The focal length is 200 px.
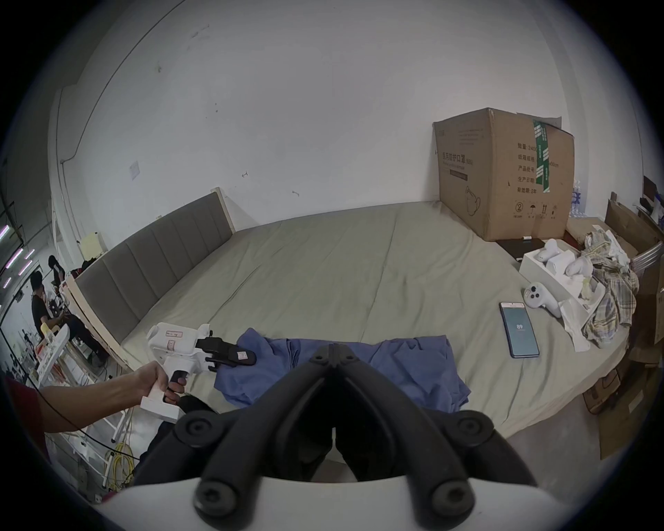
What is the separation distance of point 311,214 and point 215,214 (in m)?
0.690

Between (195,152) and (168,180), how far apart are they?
0.441 metres

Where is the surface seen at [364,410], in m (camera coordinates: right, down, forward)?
(0.013, 0.056, 0.063)

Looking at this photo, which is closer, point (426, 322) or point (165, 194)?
point (426, 322)

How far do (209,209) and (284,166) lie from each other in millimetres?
587

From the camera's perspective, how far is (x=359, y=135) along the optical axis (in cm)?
97.4

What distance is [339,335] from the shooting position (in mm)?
409

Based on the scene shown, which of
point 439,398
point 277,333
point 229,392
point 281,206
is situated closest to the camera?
point 439,398

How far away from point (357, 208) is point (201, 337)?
3.551 ft

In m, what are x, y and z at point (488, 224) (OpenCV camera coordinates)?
(0.587, -0.156, 0.571)

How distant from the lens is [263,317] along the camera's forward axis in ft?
1.650

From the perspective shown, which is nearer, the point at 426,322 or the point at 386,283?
the point at 426,322

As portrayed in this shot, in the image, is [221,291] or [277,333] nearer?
[277,333]

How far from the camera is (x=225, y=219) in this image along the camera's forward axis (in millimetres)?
1306

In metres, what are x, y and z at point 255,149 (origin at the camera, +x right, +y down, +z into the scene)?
(-0.502, -0.765, 1.080)

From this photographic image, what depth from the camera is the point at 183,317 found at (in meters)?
0.568

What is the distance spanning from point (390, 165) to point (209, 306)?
1.167 meters

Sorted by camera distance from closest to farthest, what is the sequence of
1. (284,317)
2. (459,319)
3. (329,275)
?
(459,319) < (284,317) < (329,275)

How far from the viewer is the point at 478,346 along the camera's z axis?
0.299m

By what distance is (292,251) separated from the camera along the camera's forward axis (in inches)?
32.19

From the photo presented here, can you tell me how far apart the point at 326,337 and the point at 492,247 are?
648mm

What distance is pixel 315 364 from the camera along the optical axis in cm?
8.6

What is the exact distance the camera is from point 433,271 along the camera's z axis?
0.522 m
